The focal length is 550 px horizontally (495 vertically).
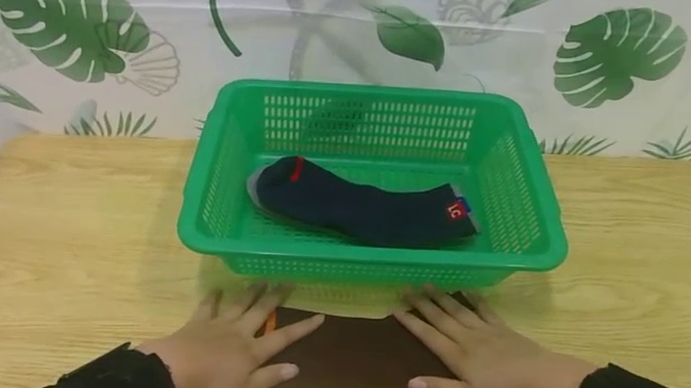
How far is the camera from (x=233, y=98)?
2.021ft

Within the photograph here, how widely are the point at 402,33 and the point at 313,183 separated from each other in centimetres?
20.8

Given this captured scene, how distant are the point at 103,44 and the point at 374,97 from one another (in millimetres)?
306

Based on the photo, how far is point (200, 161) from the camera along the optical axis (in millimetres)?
540

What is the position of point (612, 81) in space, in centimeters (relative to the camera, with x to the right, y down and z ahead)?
(31.4, -14.7, 64.0)

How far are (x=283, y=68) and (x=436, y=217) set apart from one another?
25.8 centimetres

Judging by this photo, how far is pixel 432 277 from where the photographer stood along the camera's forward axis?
1.813ft

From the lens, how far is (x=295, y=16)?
0.575m

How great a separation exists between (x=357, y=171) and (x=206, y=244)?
9.50 inches

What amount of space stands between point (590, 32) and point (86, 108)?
23.27 inches

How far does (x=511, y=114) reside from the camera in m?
0.623

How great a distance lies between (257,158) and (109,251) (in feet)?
0.670

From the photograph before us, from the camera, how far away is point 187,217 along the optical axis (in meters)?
0.491

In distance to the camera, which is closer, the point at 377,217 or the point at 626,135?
the point at 377,217

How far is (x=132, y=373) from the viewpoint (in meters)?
0.380

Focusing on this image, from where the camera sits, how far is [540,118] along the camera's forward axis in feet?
2.266

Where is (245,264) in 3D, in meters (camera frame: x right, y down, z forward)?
(-0.100, 0.078, 0.555)

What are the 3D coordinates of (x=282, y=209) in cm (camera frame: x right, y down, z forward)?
(-7.0, 1.9, 61.4)

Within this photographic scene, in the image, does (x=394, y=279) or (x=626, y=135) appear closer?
(x=394, y=279)

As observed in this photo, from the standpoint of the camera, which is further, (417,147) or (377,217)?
(417,147)

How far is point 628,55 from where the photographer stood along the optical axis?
609 mm
